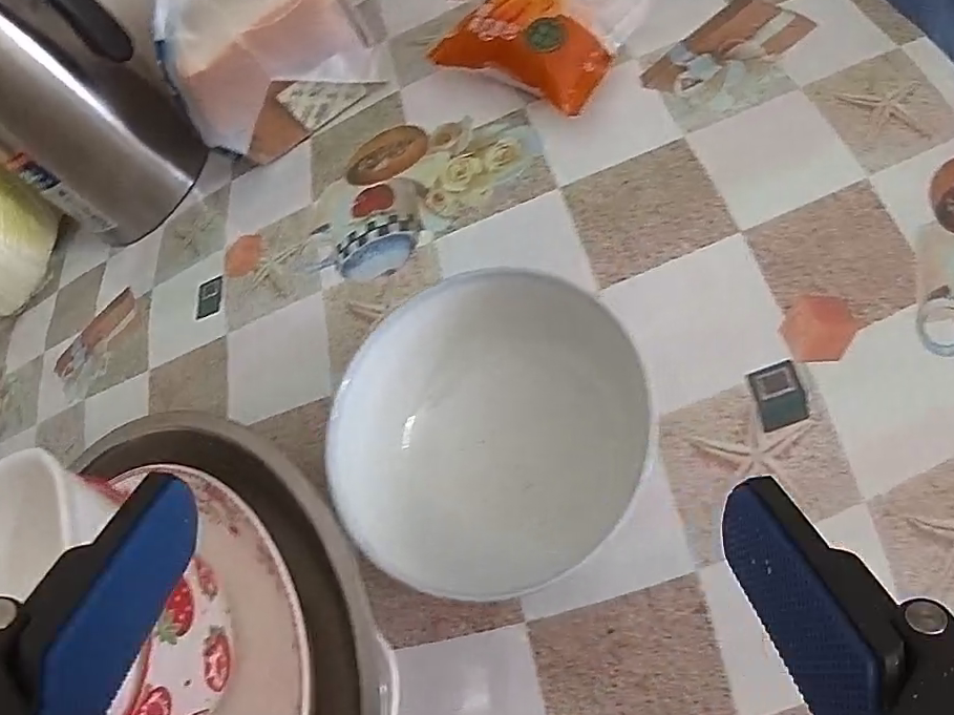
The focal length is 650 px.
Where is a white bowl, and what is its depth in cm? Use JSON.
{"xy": [492, 414], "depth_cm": 24.5}
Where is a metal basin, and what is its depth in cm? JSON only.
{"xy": [335, 617], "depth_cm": 19.1}
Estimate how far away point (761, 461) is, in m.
0.21
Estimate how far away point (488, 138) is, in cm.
34.0
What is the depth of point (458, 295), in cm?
23.8
